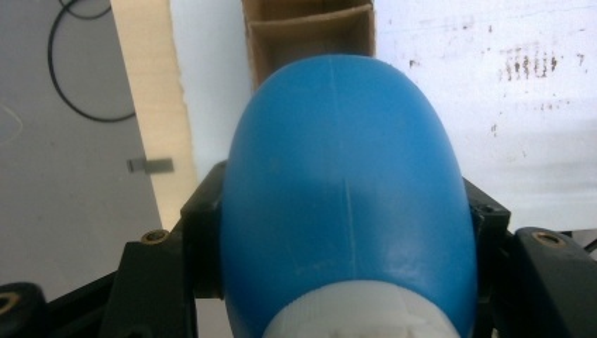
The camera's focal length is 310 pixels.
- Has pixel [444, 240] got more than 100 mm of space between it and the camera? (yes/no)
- no
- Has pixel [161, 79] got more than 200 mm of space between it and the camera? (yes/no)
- yes
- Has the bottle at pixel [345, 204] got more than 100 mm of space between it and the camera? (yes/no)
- no
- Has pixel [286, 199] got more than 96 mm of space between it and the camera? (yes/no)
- no
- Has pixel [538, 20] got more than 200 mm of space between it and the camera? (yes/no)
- yes
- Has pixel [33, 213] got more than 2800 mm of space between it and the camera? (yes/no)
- no
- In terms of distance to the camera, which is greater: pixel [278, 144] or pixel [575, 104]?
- As for pixel [278, 144] and pixel [575, 104], the farther away is pixel [575, 104].
